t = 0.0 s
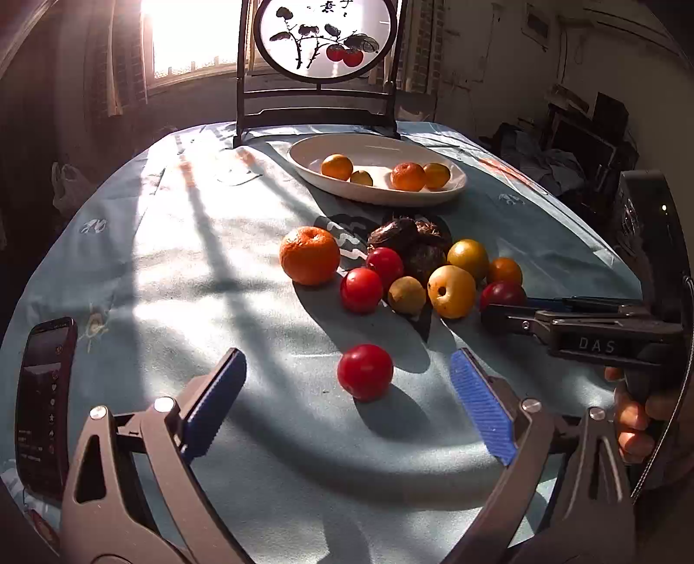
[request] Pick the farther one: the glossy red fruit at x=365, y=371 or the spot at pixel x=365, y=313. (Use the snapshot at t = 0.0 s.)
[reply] The spot at pixel x=365, y=313.
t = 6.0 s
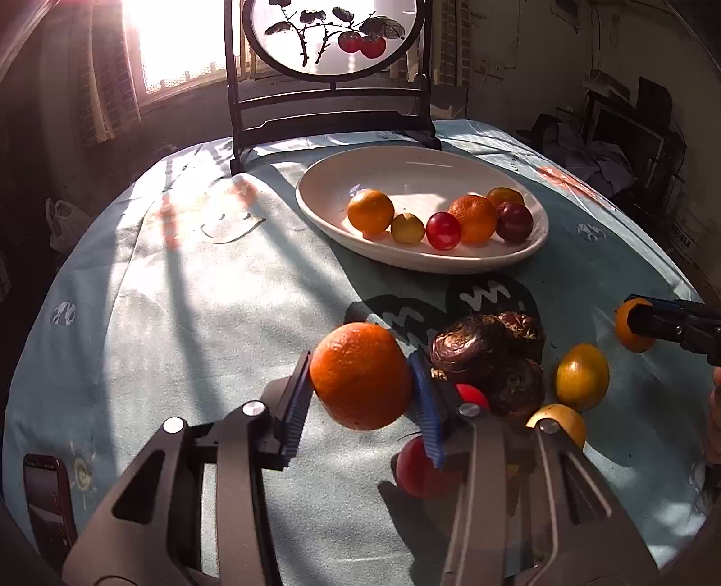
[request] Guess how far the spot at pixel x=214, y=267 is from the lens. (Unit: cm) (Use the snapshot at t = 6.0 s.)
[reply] 21.4 cm.
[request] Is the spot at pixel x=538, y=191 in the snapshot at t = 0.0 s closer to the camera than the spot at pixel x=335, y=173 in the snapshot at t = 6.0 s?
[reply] No.
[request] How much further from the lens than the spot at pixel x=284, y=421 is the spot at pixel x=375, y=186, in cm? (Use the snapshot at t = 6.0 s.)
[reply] 23.4 cm.
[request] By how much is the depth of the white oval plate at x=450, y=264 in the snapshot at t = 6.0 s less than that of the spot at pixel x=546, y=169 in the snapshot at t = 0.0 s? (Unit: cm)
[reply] 70.6 cm.
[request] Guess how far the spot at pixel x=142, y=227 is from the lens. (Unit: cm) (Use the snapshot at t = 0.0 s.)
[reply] 23.2 cm.
